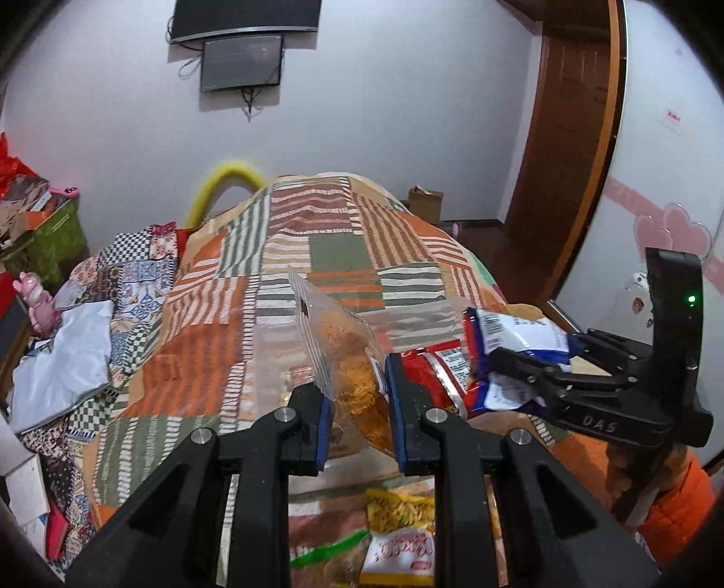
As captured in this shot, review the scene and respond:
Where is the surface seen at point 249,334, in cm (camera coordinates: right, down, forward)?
(-15.8, 5.8, 36.1)

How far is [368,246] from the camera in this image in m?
0.53

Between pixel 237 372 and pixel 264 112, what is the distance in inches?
53.32

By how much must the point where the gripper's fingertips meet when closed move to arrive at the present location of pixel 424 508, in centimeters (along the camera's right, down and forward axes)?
(4.9, 13.9, 3.8)

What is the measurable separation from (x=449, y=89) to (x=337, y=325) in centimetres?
191.8

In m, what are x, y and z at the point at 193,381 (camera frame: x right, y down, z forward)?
(-0.209, 0.110, 0.285)

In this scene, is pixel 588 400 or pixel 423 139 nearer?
pixel 588 400

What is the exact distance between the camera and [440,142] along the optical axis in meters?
1.62

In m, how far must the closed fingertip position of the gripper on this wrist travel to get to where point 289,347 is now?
0.24

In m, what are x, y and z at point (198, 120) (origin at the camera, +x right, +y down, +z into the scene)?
(-0.817, -0.854, 1.010)

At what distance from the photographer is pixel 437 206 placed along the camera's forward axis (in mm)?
1516

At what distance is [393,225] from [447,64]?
1.52 metres

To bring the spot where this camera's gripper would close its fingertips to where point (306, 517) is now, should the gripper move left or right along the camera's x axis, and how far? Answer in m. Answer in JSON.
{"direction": "left", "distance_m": 0.048}

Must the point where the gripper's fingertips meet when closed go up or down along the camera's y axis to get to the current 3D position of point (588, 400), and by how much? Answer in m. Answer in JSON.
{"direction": "down", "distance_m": 0.023}

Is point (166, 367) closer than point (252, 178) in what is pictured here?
Yes

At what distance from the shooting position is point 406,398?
3.38 inches

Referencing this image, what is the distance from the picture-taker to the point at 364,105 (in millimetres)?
1301

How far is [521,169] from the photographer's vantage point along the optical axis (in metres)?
1.88

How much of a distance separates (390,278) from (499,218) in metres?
2.25

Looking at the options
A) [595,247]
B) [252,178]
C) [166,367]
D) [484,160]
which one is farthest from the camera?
[484,160]

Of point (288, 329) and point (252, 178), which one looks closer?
point (288, 329)

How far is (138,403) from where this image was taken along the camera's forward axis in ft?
0.79

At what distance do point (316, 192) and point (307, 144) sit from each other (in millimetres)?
937

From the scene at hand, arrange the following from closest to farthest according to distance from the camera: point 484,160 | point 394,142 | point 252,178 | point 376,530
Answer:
1. point 376,530
2. point 252,178
3. point 394,142
4. point 484,160

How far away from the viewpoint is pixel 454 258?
55.6 centimetres

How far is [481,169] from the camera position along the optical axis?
6.213 feet

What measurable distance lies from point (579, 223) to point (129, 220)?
2.37 meters
